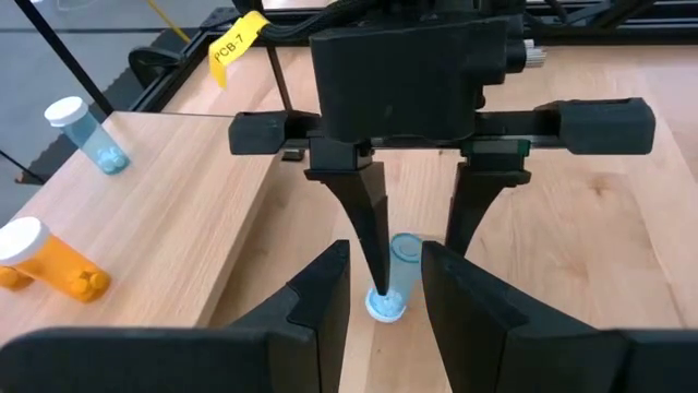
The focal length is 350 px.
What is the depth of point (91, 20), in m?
2.784
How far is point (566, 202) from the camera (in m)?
0.280
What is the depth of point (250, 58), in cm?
47.6
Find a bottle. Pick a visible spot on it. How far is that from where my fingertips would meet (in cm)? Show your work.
Where the fingertips would meet: pixel (384, 261), depth ≈ 11.0 cm
Bottle: pixel (69, 116), depth ≈ 25.3 cm
Ahead = object depth - fingertip depth = 25.3 - 11.0 = 14.3 cm
Right of the fingertips ≈ -21.5 cm
Down from the fingertips ≈ -8.0 cm
Distance = sqrt(ahead^2 + right^2 + down^2) = sqrt(14.3^2 + (-21.5)^2 + (-8.0)^2) = 27.0 cm
